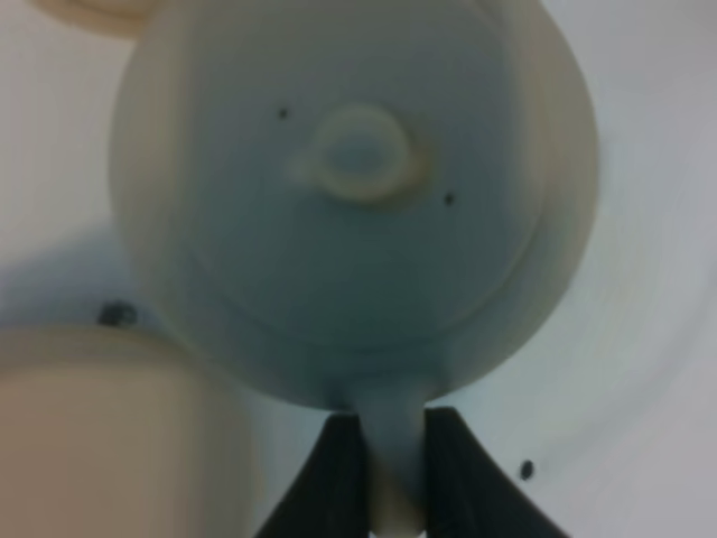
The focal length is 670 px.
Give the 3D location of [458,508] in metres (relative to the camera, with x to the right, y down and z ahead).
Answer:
(0.013, 0.029, 0.085)

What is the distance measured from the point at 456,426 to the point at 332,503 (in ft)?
0.09

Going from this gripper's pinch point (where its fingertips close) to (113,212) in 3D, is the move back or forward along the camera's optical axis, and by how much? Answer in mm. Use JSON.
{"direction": "forward", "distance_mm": 54}

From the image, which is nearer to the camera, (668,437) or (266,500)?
(266,500)

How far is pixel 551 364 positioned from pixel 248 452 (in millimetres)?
122

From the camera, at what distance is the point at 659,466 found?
0.988ft

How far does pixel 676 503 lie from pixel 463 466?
0.27 metres

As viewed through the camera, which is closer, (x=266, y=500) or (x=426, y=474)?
(x=426, y=474)

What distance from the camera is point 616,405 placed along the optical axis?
280mm

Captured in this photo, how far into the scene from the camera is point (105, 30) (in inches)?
6.46

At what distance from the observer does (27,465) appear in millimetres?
172

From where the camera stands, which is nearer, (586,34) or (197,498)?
(197,498)

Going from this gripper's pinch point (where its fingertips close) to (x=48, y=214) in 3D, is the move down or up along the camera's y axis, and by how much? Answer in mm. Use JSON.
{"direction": "up", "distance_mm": 45}

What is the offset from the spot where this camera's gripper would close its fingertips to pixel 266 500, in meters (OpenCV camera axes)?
(-0.032, 0.040, 0.089)

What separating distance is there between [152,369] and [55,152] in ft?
0.20

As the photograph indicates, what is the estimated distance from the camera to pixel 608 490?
0.944 ft

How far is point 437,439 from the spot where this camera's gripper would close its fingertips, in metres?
0.02

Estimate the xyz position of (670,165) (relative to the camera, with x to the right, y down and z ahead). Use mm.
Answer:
(124, -42, 269)

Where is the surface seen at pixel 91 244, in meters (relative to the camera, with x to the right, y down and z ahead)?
(-0.067, -0.007, 0.173)

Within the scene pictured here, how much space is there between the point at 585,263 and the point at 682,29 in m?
0.10

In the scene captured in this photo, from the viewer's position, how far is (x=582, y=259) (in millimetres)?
252

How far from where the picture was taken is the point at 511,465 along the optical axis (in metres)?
0.26

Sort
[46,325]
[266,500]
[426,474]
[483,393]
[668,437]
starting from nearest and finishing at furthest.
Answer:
1. [426,474]
2. [46,325]
3. [266,500]
4. [483,393]
5. [668,437]

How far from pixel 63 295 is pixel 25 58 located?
0.06 m

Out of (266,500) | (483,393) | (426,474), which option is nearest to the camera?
(426,474)

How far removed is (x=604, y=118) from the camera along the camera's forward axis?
9.76 inches

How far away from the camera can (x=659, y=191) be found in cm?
26.8
